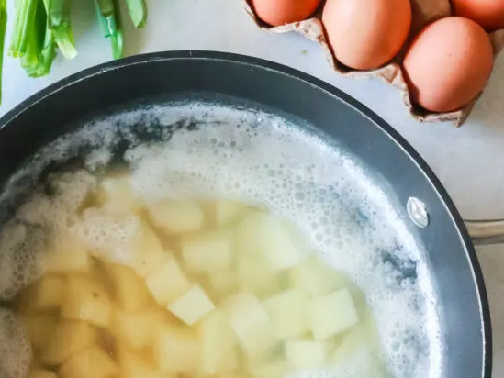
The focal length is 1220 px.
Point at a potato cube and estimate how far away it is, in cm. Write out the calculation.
Pixel: (214, 343)
Edge pixels: (207, 375), (219, 310)
Apparent size = sqrt((219 - 207)^2 + (375 - 310)^2) = 66 px
Real size ≈ 3.3 cm
Distance = focal length * real size / apparent size = 1220 * 3.3 / 66 = 61.0 cm
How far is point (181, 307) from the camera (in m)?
0.615
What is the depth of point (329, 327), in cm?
61.8
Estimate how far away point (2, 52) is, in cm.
59.2
